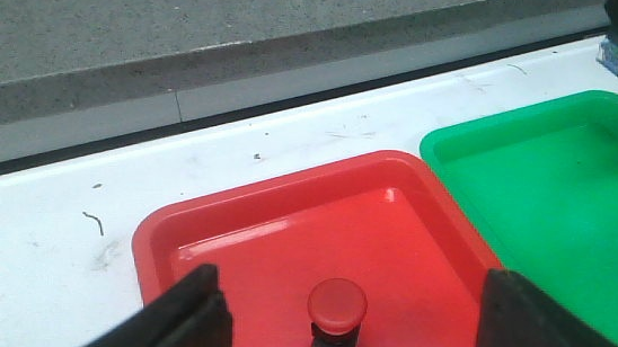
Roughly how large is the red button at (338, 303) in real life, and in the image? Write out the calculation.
Physical span: about 3.6 cm
Opposite edges: (317, 325), (357, 285)
Span in the image = sqrt((357 - 317)^2 + (325 - 285)^2) = 57 px
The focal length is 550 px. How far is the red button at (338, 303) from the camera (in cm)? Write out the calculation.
Depth = focal length * physical span / span in the image = 550 * 3.6 / 57 = 34.7 cm
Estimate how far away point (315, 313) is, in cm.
34.2
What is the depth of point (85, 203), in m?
0.493
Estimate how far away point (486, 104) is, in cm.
63.0
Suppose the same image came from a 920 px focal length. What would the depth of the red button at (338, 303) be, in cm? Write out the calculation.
Depth = focal length * physical span / span in the image = 920 * 3.6 / 57 = 58.1 cm
